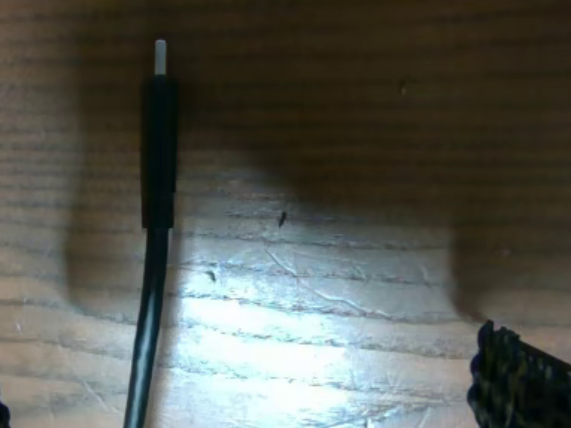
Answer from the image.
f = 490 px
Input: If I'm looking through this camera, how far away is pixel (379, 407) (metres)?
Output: I'd say 0.119m.
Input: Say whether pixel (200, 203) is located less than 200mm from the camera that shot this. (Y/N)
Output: Y
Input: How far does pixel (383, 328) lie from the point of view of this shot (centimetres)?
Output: 11.3cm or so.
